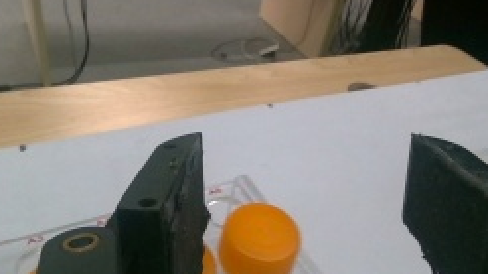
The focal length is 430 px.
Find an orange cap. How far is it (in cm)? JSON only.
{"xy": [261, 235], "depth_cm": 11.0}
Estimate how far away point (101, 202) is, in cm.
26.5
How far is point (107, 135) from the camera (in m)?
0.313
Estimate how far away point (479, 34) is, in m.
1.257
